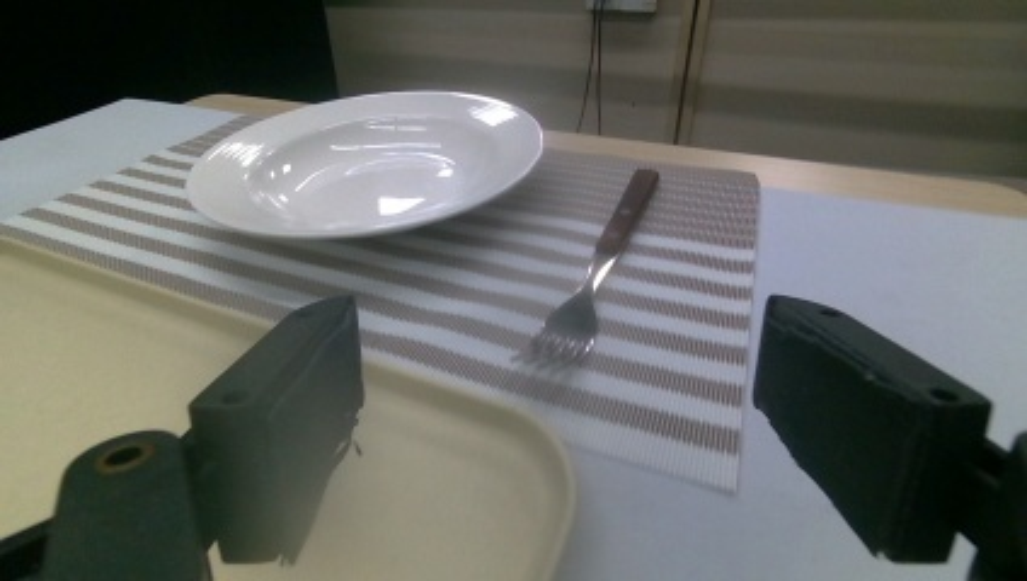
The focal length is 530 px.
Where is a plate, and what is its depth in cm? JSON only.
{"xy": [366, 158], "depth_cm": 37.5}
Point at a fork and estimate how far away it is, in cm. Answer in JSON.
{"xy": [594, 277], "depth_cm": 26.3}
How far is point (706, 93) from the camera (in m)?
1.32
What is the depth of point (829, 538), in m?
0.15
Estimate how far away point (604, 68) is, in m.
1.37
